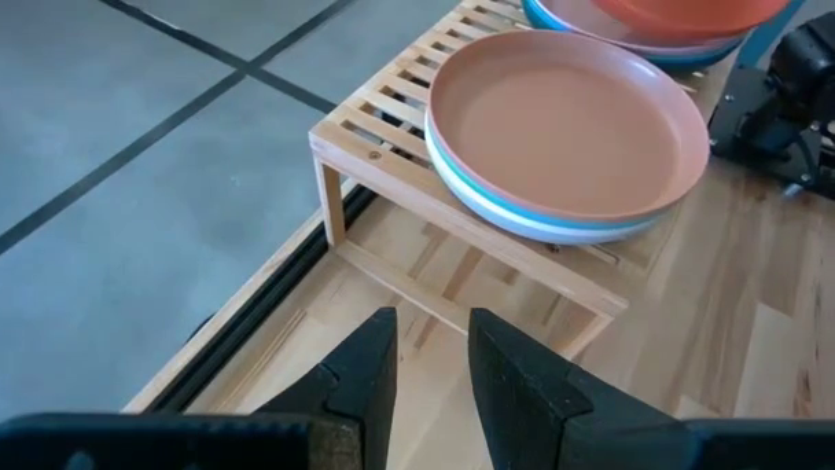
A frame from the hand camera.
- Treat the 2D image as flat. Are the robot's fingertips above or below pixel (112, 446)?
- Above.
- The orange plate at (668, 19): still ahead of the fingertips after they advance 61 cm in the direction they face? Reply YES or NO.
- NO
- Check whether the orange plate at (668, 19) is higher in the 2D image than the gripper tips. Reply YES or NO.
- YES.
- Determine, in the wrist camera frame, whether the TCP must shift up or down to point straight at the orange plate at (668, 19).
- Shift up.
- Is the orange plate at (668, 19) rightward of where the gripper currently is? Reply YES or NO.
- YES
